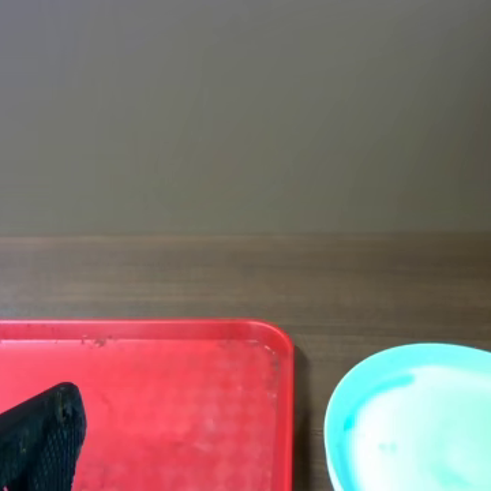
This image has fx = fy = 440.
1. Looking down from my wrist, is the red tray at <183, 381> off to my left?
yes
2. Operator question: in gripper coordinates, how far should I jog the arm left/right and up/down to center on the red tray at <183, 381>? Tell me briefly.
Shift 95 mm left and 184 mm down.
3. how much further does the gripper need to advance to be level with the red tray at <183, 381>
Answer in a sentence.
The along-axis distance from the fingertips to the red tray at <183, 381> works out to 213 mm.
